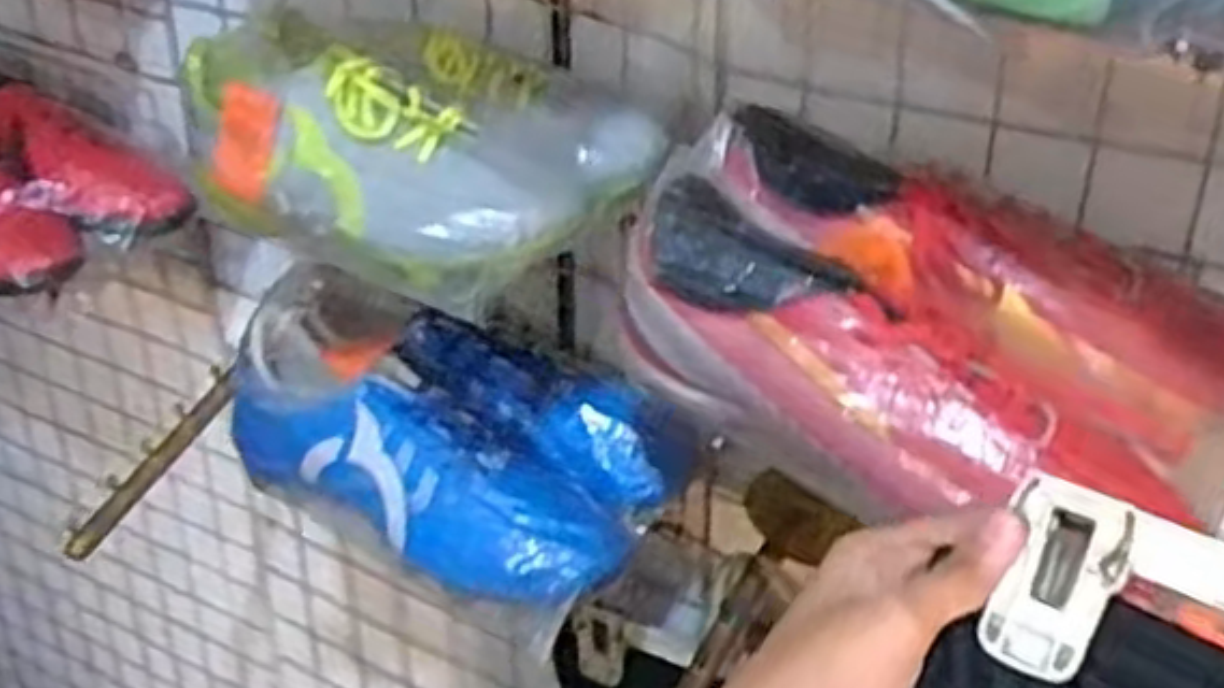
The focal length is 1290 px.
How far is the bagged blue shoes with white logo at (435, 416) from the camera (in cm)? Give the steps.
Edge pixels: (241, 337), (667, 502)
Real span ≈ 26.8 cm
Span in pixels = √((667 − 241)² + (502 − 337)²) = 457 px
Distance = focal length × real span / span in pixels = 1290 × 26.8 / 457 = 75.6 cm
